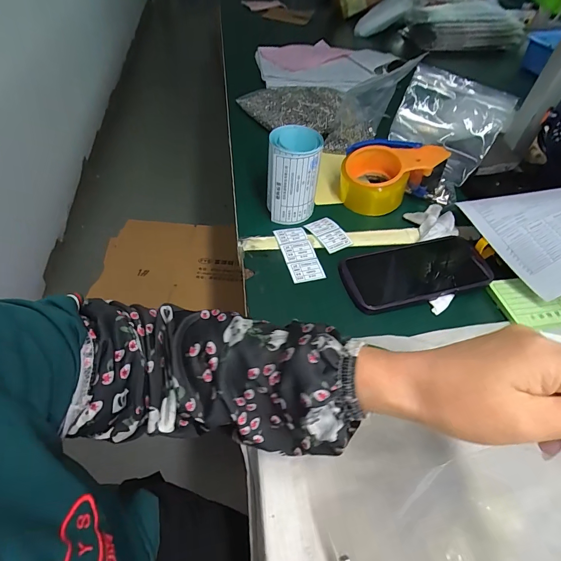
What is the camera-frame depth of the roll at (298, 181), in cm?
46.6
